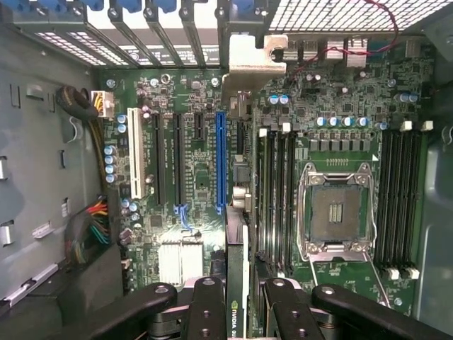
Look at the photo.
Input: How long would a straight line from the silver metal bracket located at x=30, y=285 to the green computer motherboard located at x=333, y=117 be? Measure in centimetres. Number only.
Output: 27.3
